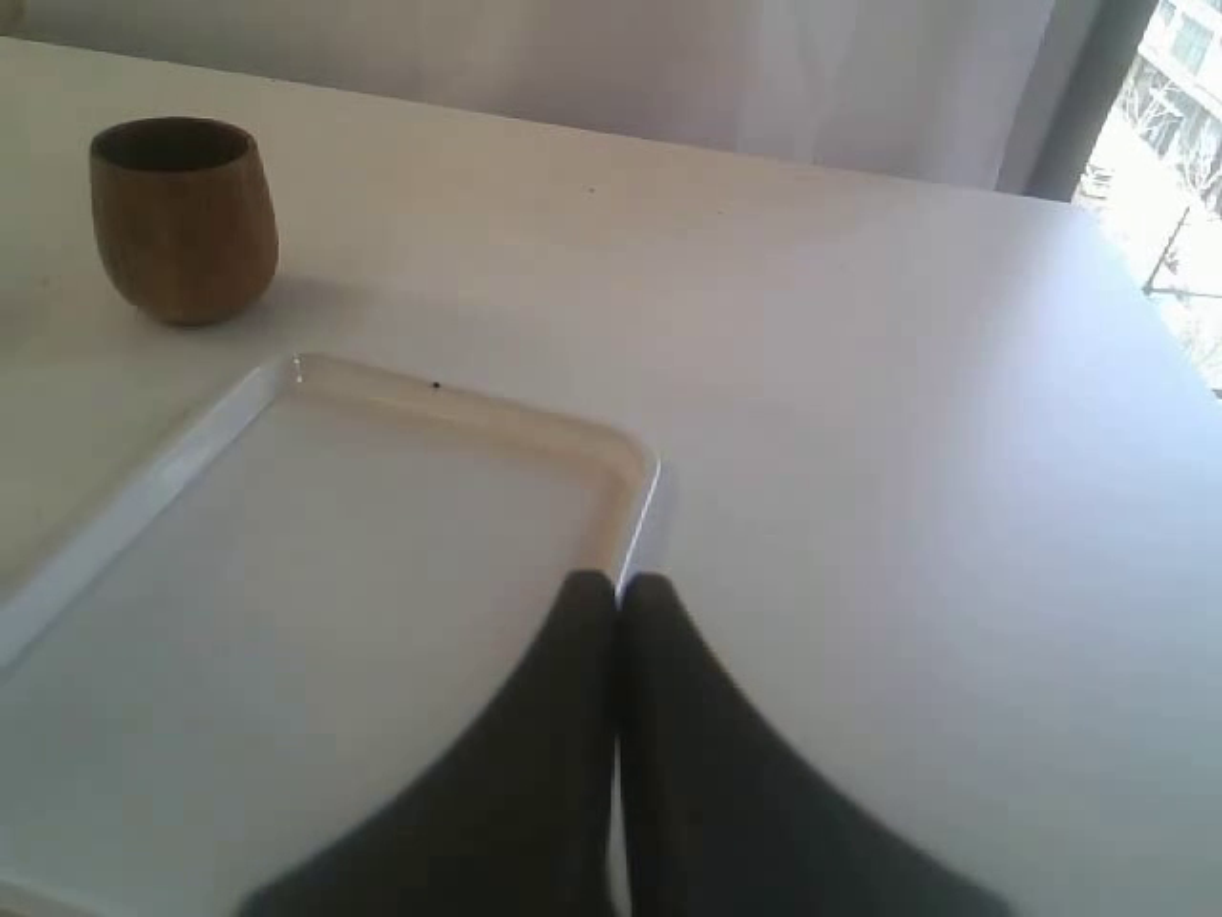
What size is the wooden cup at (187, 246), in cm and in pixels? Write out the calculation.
True size ≈ 9.7 cm
Endpoints: (169, 117), (199, 325)
Size in the image = √((199 − 169)² + (325 − 117)²) = 210 px
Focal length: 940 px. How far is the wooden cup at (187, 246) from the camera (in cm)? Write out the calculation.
Depth = focal length × true size / size in the image = 940 × 9.7 / 210 = 43.4 cm
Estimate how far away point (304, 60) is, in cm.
72.7
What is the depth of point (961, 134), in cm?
69.3
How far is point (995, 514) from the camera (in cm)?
39.1
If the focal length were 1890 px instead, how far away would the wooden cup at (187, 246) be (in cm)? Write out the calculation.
Depth = focal length × true size / size in the image = 1890 × 9.7 / 210 = 87.3 cm
